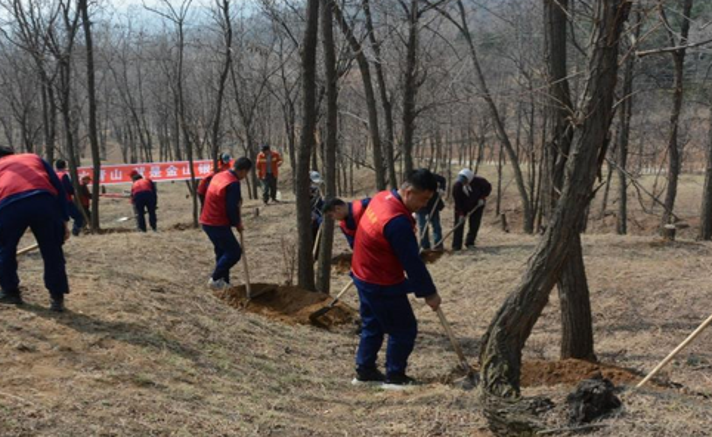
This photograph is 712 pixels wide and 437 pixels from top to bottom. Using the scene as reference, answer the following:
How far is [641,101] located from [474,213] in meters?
17.4

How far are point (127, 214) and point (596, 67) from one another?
22719 millimetres

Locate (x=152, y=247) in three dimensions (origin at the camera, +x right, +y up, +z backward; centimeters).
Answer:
(-355, -50, -1197)

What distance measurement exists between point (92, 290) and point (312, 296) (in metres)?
3.03

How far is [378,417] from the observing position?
4993mm

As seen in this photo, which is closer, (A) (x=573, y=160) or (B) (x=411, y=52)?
(A) (x=573, y=160)

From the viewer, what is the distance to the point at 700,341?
8262mm

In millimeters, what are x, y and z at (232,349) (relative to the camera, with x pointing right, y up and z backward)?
(-1149, -1219, -6413)

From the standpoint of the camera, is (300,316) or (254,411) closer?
(254,411)

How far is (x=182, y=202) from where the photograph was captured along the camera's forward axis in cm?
2864

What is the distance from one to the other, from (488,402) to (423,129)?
28026mm

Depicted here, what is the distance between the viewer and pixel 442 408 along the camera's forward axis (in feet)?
16.1

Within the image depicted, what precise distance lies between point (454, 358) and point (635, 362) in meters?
1.86

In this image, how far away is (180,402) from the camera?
453 cm

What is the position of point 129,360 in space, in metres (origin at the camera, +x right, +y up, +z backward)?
(-1.70, -1.07, -5.09)

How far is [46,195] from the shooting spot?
5.70m

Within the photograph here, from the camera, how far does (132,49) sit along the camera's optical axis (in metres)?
46.3

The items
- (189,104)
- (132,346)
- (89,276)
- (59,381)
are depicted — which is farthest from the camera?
(189,104)

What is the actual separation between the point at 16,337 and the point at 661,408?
4423 mm

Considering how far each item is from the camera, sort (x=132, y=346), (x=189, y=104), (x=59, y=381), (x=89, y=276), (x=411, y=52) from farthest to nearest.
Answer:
(x=189, y=104)
(x=411, y=52)
(x=89, y=276)
(x=132, y=346)
(x=59, y=381)

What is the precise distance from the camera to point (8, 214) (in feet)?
18.3

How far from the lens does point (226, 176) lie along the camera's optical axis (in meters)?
9.13
